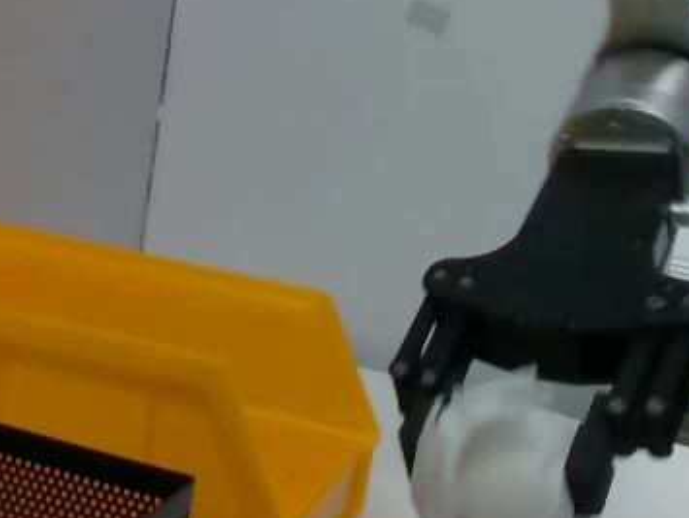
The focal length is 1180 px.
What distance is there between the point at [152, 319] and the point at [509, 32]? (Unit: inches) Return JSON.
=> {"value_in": 16.0}
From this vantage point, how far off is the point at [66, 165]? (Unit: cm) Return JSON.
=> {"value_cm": 81.0}
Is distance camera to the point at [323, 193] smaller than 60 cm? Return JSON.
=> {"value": false}
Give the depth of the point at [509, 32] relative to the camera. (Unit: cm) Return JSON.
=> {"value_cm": 85.3}
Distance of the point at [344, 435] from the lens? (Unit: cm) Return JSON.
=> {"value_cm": 54.9}
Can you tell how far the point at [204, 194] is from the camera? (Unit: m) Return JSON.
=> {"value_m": 0.930}
